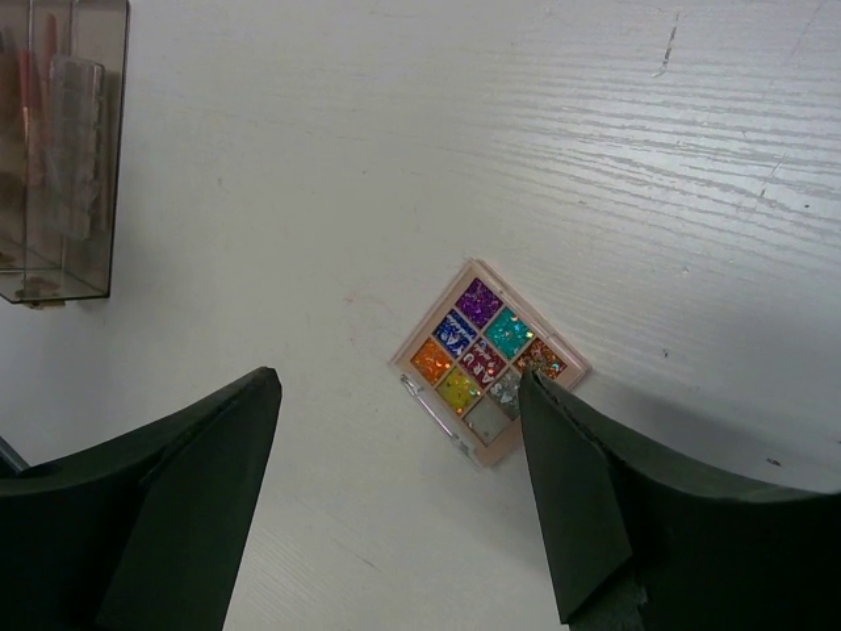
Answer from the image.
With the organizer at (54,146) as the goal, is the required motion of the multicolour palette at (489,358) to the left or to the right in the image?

Left.

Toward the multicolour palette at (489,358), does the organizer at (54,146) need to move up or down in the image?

Down.

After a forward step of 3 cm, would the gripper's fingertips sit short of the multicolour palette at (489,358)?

Yes.

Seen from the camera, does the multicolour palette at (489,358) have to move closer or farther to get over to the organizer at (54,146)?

Farther.

